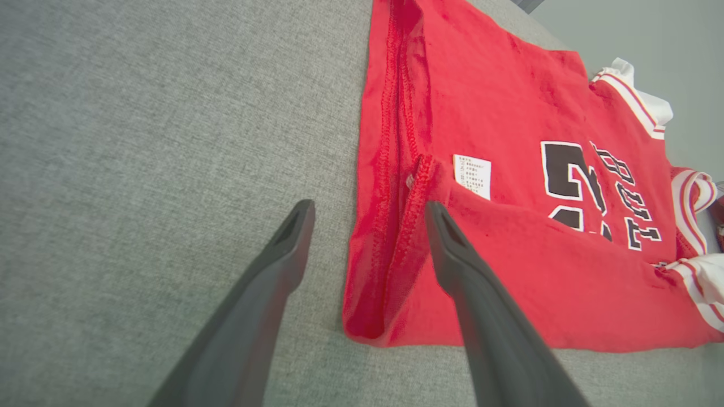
Prompt: Now find how far pixel (620, 217) is from pixel (332, 306). Report lengths in centimetres. Number only.
Response: 24.7

Prompt: From this vantage point, how far off is pixel (613, 319), in centimetres? Number only.
Response: 18.0

Prompt: Tell me the distance from the viewpoint to pixel (313, 362). Report lengths in centimetres. Number only.
Response: 11.3

